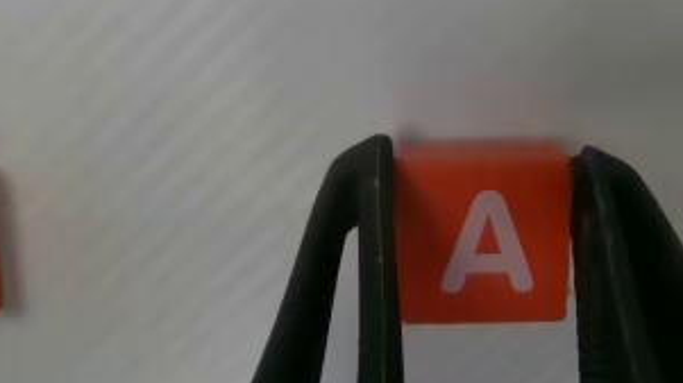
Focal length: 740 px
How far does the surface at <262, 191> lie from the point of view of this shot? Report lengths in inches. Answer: 5.5 inches
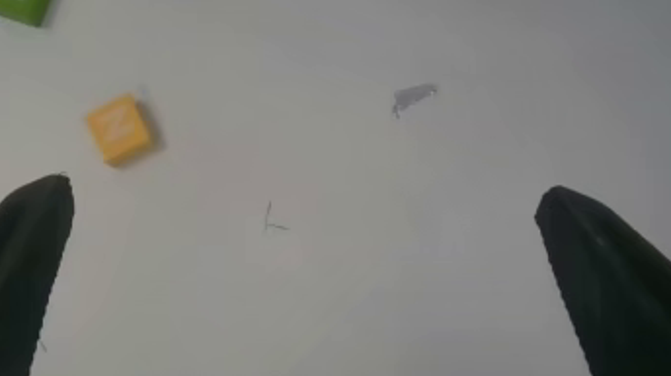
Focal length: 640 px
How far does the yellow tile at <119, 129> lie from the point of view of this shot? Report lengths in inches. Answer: 13.4 inches
